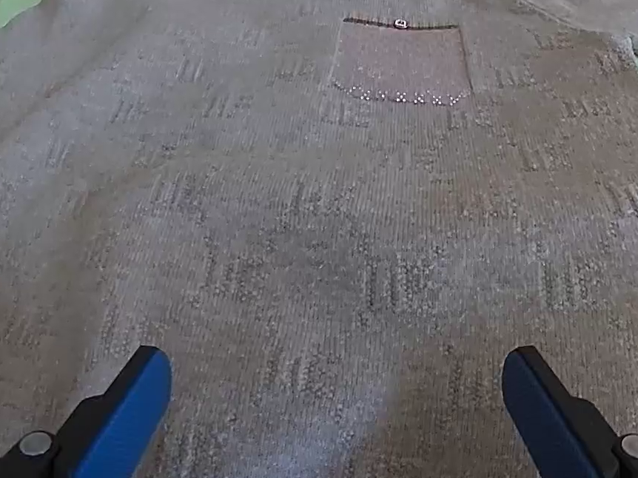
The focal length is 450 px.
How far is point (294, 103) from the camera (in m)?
0.23
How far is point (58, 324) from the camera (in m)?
0.15
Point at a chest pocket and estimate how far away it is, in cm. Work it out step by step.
Location: (400, 64)
Endpoints: (334, 57), (466, 68)
Size in pixels = sqrt((466 - 334)**2 + (68 - 57)**2) = 132 px
True size ~ 7.8 cm
Depth = focal length * true size / size in pixels = 450 * 7.8 / 132 = 26.6 cm
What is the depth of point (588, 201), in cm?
15.8
